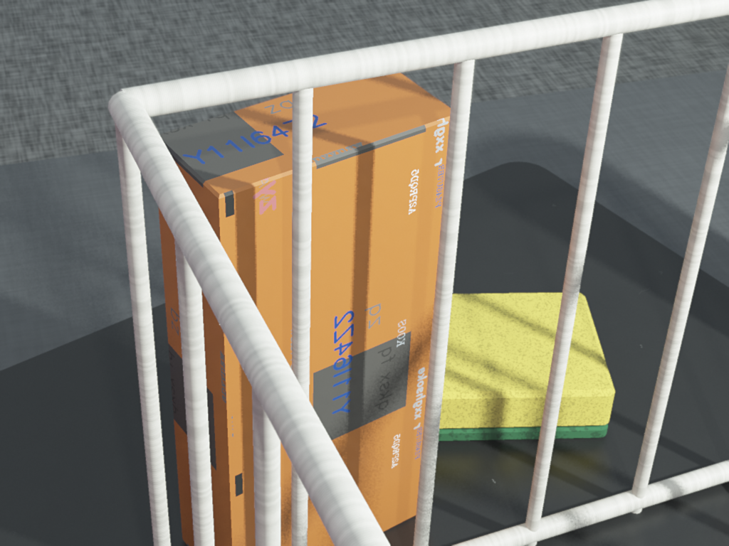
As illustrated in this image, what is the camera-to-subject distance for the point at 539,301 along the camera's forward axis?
1.844 feet

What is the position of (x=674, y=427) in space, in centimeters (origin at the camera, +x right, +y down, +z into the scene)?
(12.7, 6.3, 54.1)

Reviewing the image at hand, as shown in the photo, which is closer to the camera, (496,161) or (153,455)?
(153,455)

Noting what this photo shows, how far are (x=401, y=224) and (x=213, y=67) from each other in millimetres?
1905

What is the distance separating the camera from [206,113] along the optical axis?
2.14 meters

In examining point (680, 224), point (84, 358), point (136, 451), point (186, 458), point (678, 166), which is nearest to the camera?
point (186, 458)

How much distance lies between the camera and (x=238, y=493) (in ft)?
1.40

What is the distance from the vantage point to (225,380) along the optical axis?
1.298 ft

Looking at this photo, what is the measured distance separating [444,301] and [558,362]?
0.06m

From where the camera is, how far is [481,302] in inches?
22.06

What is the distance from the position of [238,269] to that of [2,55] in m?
2.02

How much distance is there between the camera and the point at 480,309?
55.6 cm

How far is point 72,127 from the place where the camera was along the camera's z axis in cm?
208.9

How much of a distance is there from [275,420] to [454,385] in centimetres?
29.3

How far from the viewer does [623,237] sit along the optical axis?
2.121 ft

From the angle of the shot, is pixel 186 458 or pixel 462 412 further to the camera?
pixel 462 412

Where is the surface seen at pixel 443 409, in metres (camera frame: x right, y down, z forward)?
(0.031, 0.054, 0.518)
